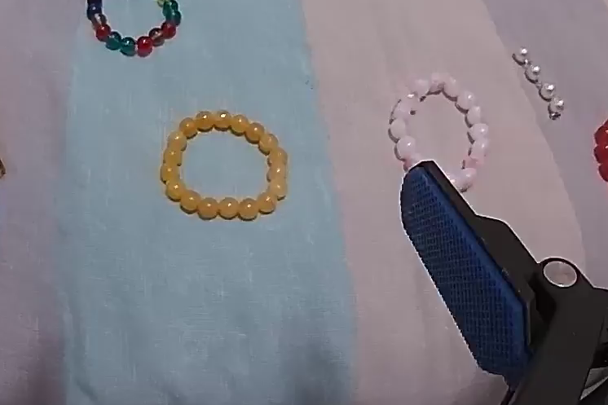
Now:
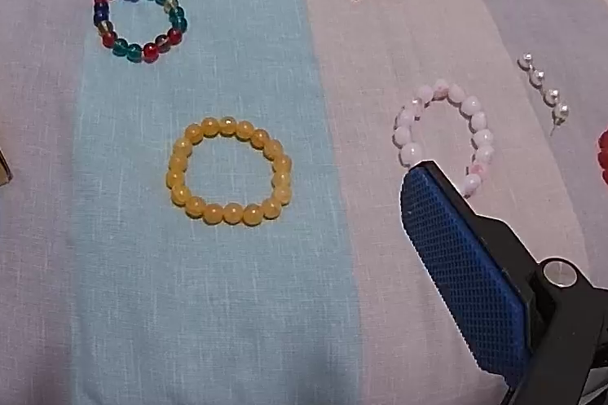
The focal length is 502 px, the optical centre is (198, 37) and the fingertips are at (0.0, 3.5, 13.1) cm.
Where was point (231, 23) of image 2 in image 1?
[225, 16]
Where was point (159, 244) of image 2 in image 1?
[152, 233]
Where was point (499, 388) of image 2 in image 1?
[498, 384]
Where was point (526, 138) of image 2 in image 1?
[522, 132]
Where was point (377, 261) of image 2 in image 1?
[371, 249]
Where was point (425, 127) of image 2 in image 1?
[421, 120]
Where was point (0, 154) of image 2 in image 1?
out of view
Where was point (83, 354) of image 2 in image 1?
[76, 347]
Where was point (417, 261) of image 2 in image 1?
[413, 251]
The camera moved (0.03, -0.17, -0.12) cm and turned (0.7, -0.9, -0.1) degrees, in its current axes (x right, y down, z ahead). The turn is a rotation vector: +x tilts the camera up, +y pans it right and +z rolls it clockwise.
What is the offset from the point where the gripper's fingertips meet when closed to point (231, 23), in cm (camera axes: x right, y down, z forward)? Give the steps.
Match in image 1: (225, 16)
Lens distortion: small
Without the rotation = (225, 16) rotated by (-0.7, 0.9, 0.1) degrees = (233, 22)
Shift in x = 233 - 231 = 2 px, too small to triangulate
Depth by eye ≈ 32.5 cm
Right of the camera = (x - centre x) × depth / focal length = (231 - 198) × 32.5 / 502 = 2.1 cm
Down from the camera = (y - centre y) × depth / focal length = (23 - 37) × 32.5 / 502 = -0.9 cm
Offset = (right, down, depth) - fingertips = (2.1, -0.9, 32.5) - (0.0, 3.5, 13.1) = (2.1, -4.4, 19.4) cm
Is that point where the fingertips would close? no
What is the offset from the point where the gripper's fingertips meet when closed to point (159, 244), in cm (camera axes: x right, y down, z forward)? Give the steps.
Match in image 1: (152, 233)
Lens distortion: too large to triangulate
Depth by eye ≈ 22.6 cm
Right of the camera ≈ -1.9 cm
Down from the camera ≈ 9.9 cm
Offset = (right, down, depth) - fingertips = (-1.9, 9.9, 22.6) - (0.0, 3.5, 13.1) = (-1.9, 6.4, 9.5) cm
Is that point where the fingertips would close? no
